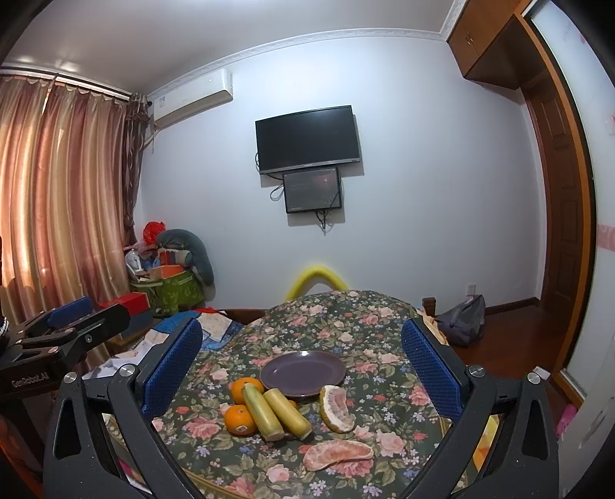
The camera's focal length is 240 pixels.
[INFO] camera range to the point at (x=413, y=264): 63 in
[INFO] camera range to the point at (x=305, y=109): 62 in
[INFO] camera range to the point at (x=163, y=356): 3 in
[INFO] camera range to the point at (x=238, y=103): 65 in
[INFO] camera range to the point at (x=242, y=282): 75 in
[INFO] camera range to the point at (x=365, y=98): 58 in
